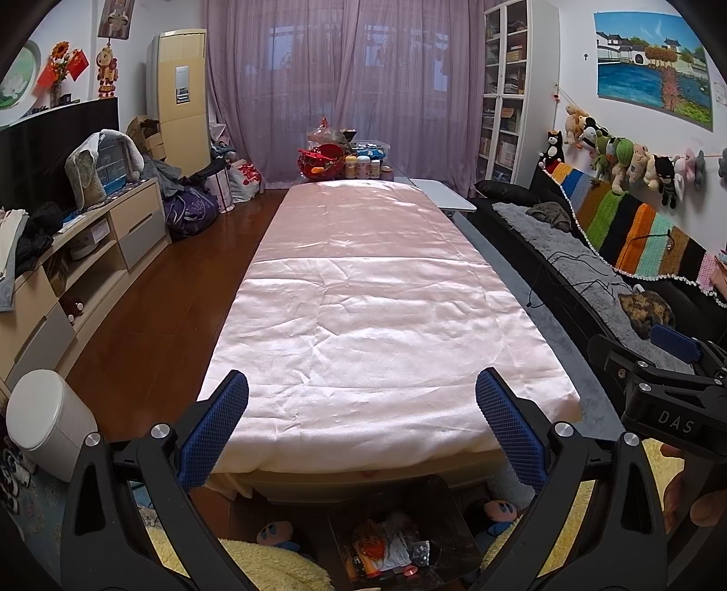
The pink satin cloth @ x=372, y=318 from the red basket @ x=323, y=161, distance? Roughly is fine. around 925 mm
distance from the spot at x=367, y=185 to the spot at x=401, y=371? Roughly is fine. around 875 mm
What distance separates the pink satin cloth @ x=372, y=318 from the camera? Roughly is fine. around 440 mm
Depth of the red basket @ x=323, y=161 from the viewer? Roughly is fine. around 1109 mm
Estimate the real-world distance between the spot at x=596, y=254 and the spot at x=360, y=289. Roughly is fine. around 1476 mm
